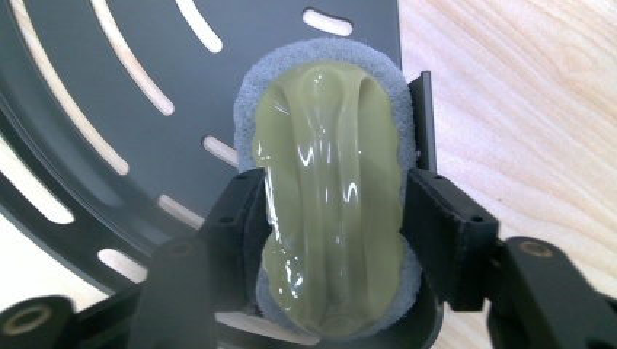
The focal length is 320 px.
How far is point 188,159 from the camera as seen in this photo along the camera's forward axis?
0.542 feet

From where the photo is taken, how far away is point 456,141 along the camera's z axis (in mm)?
161

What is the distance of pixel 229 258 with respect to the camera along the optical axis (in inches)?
2.91

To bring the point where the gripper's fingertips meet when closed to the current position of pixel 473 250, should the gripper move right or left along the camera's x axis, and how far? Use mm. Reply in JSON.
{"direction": "right", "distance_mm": 29}

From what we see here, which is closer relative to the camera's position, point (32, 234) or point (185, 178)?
point (32, 234)

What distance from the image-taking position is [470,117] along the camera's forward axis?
0.522ft

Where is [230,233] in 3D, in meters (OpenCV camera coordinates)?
(-0.018, 0.014, 0.073)

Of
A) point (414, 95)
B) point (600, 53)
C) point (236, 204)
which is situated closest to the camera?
point (236, 204)

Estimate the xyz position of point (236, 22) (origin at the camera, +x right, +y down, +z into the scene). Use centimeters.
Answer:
(-3.6, -7.5, 15.7)

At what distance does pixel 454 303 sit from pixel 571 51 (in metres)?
0.15

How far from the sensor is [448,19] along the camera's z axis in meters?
0.15

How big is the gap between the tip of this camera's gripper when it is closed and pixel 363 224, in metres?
0.02

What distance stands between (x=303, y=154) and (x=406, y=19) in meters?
0.10

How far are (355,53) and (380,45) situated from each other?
0.143 ft

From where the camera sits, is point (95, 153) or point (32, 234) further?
point (95, 153)

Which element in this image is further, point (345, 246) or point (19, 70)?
point (19, 70)

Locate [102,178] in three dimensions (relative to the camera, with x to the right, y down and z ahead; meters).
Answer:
(-0.110, 0.002, 0.168)

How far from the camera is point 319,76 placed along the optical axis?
9.8 cm

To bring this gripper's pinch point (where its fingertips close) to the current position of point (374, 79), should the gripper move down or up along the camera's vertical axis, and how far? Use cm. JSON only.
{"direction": "up", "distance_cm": 3.9}

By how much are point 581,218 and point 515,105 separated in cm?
7.0

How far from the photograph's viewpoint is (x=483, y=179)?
0.16 metres

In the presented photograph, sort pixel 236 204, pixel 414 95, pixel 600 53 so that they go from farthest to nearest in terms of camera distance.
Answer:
1. pixel 600 53
2. pixel 414 95
3. pixel 236 204

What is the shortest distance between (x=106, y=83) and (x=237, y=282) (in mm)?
143

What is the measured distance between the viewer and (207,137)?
164 mm

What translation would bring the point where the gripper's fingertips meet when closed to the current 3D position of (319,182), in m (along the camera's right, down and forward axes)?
(-0.005, -0.004, -0.017)

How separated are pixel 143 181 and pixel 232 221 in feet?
0.38

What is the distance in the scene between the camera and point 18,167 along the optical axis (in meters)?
0.17
